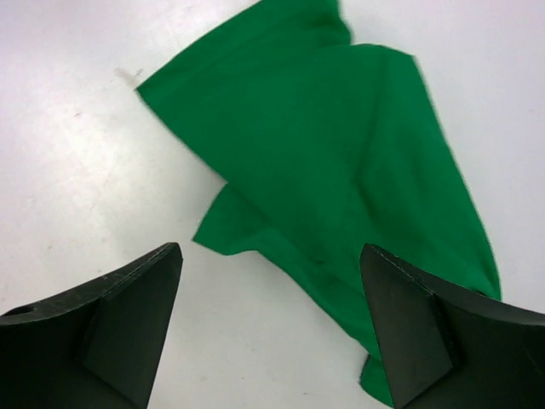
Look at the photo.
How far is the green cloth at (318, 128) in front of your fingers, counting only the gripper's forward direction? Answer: That'd be 0.111m.
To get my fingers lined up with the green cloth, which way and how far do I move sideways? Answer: Estimate: 0.034m right.
